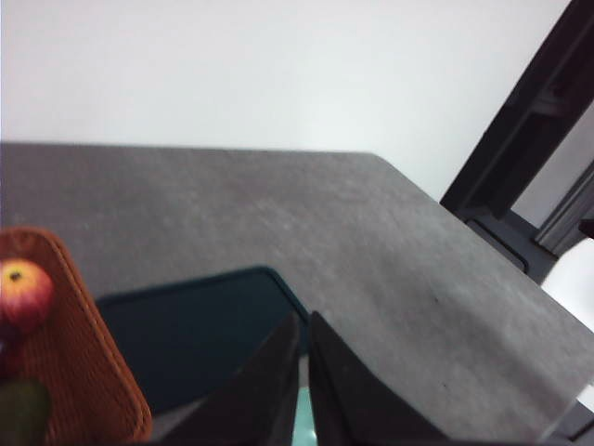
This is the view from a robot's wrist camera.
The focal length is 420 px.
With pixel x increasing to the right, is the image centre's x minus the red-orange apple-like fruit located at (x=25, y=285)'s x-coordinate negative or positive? positive
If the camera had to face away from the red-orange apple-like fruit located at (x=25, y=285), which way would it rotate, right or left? right
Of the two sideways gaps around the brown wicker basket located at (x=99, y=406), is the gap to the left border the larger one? no
